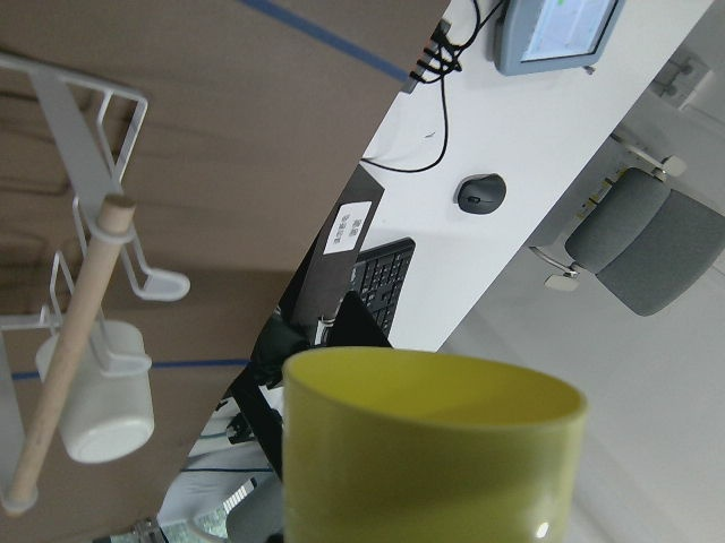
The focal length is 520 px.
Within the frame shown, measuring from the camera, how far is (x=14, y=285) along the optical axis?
42.5cm

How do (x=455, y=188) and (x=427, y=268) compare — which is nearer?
(x=455, y=188)

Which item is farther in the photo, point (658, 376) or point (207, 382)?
point (658, 376)

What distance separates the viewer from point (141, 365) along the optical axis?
1.081 ft

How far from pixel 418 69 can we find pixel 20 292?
0.452m

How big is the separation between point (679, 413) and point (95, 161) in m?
2.318

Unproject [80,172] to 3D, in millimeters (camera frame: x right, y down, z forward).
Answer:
(-140, -48, 259)

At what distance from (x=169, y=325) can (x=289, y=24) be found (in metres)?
0.328

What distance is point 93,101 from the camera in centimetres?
36.0

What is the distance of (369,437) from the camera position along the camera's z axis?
0.539 feet

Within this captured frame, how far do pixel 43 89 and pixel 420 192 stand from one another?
1.919 ft

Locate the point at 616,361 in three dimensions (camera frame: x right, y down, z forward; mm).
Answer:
(1069, 388, 2214)

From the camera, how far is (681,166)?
68.48 inches

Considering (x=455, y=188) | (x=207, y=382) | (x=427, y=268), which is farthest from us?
(x=427, y=268)

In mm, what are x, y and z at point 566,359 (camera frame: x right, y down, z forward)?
(915, 404, 2360)

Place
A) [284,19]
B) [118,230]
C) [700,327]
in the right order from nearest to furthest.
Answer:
[118,230] < [284,19] < [700,327]

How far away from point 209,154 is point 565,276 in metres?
1.765

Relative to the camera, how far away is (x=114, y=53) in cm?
35.0

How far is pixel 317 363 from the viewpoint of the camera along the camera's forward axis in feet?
0.831

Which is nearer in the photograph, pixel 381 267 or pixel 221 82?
pixel 221 82

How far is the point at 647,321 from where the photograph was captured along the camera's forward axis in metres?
2.145

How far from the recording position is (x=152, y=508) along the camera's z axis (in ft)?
2.666

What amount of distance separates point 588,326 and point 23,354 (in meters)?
2.252
